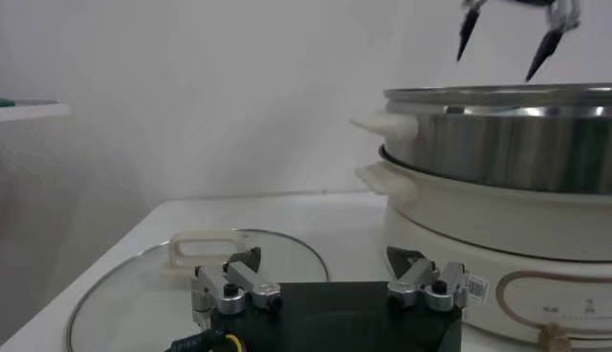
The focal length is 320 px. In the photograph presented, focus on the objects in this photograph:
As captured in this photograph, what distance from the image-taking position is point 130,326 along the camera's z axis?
315mm

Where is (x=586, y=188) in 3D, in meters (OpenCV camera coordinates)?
(0.195, 0.007, 0.218)

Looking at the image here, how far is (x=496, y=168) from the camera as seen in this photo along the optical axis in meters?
0.240

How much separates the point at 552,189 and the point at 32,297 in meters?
0.985

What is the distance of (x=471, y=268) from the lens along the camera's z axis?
0.274 meters

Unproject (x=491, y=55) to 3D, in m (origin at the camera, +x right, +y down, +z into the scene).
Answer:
(0.365, -0.247, 0.622)

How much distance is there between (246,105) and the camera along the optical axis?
0.622 meters

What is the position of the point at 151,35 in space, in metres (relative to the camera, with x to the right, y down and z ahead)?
(-0.292, -0.265, 0.577)

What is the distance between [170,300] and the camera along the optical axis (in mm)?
350

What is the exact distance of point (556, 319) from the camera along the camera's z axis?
0.251m

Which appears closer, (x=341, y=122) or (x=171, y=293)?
(x=171, y=293)

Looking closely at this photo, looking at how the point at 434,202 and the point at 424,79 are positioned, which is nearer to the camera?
the point at 434,202

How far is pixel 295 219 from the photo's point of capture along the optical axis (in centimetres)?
55.3

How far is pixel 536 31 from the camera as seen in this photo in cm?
61.3

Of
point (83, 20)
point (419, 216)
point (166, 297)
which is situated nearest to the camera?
point (419, 216)

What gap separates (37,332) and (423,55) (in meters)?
0.705

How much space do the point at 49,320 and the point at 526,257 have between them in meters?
0.467

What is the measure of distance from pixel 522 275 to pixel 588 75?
0.639 meters

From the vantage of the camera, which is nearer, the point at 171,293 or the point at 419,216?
the point at 419,216

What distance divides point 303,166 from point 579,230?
1.595 ft

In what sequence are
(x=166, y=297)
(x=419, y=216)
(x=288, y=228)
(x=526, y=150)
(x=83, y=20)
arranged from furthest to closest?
(x=83, y=20) > (x=288, y=228) > (x=166, y=297) > (x=419, y=216) > (x=526, y=150)

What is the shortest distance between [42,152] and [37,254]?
0.780 feet

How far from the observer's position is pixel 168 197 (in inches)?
26.22
